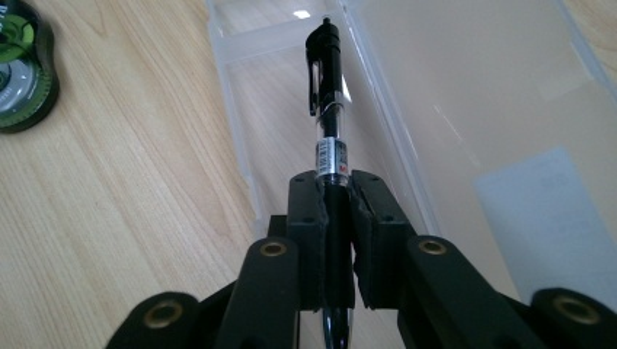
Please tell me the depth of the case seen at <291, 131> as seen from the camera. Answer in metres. Maybe 0.169 meters.
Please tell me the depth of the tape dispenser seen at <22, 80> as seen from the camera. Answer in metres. Maybe 0.164 meters.
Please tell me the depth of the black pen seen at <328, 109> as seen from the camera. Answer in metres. Maybe 0.111 meters.
